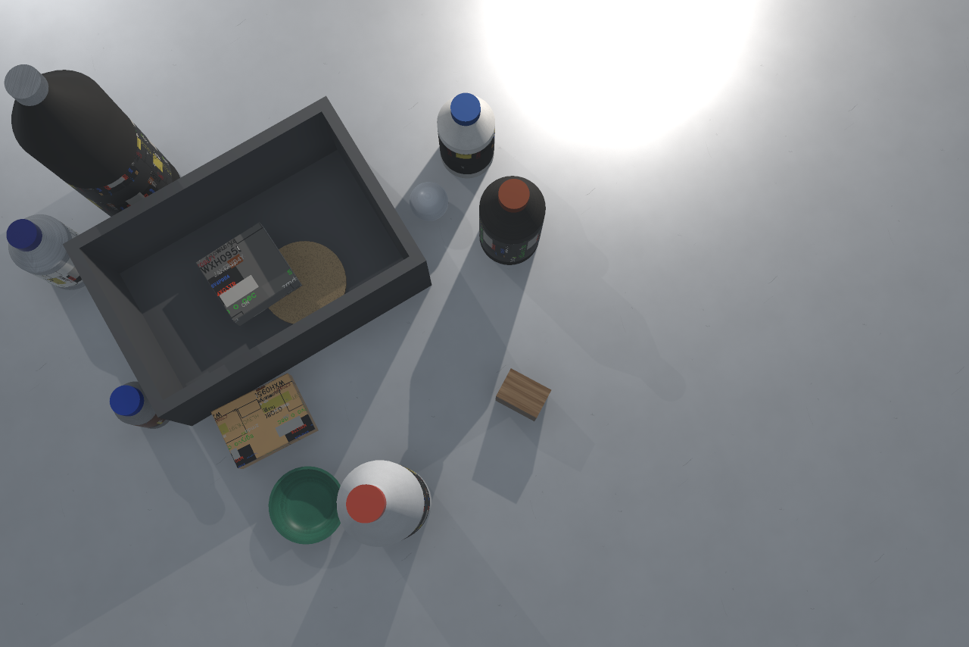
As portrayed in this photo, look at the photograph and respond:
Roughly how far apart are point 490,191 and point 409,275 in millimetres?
116

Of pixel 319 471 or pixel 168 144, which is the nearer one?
pixel 319 471

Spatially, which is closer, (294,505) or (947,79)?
(294,505)

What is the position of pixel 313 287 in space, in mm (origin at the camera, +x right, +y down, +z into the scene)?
(-187, -39, 1140)

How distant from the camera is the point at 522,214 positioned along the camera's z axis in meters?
1.020

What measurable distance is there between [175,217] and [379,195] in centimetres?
22.6

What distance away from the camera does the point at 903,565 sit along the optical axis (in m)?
1.100

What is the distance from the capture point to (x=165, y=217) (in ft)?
3.541

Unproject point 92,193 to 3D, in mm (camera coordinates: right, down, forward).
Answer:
(-384, -127, 1021)

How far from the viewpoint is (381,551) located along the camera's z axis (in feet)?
3.610

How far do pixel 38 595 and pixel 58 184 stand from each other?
44.6 cm

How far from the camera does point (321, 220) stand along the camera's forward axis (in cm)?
115.7

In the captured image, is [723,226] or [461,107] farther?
[723,226]

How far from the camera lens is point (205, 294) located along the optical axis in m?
1.143

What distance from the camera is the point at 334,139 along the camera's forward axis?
111.4 centimetres

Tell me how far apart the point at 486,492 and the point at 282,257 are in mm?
333

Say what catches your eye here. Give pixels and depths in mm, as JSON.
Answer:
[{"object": "block", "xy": [522, 395], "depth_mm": 1080}]

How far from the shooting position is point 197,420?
3.638ft
